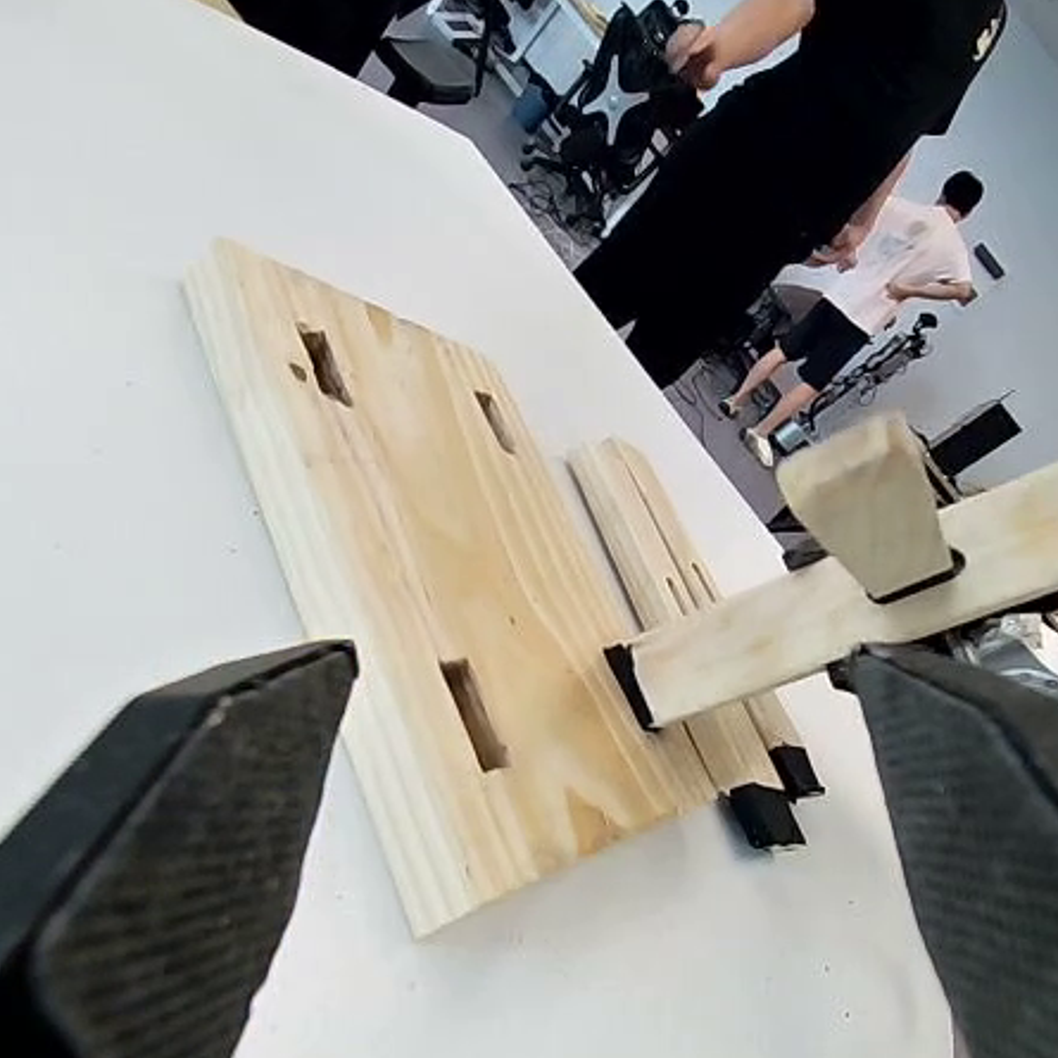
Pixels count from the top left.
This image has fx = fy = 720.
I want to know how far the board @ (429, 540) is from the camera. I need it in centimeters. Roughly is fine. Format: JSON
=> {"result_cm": 24}
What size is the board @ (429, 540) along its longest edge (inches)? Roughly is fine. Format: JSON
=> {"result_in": 9}
